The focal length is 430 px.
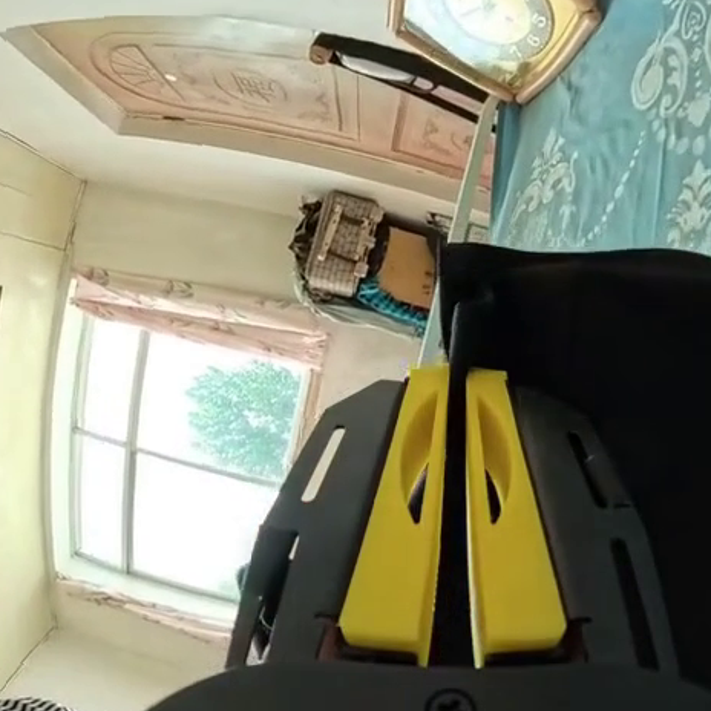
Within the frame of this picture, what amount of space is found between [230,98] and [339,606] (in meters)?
2.209

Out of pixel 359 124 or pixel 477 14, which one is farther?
pixel 359 124

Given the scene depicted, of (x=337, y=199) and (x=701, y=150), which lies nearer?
(x=701, y=150)

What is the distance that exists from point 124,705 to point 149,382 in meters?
2.896

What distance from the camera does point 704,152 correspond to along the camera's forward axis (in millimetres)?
301

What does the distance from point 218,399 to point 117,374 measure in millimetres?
1065

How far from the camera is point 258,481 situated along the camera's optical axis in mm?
3720

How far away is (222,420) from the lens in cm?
368.5

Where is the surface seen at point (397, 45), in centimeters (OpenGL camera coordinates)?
(7.7, 88.1, -104.7)

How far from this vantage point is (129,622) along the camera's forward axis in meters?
3.391

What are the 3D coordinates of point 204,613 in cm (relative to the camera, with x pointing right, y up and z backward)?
(-155.0, -238.8, -358.5)

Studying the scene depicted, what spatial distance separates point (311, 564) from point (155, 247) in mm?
3784

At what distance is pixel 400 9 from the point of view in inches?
32.53

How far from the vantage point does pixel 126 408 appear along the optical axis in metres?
3.781

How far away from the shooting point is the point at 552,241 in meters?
0.660

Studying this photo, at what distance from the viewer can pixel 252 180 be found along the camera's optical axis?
267.0 cm

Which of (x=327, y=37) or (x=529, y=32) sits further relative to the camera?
(x=327, y=37)

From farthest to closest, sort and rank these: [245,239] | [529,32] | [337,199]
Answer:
[245,239], [337,199], [529,32]

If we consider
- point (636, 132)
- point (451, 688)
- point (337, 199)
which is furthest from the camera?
point (337, 199)

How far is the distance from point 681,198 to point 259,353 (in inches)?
126.57

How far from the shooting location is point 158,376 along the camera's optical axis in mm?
3699

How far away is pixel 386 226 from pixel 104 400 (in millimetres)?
3077

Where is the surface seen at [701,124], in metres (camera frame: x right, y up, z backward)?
(0.336, 0.248, -0.307)
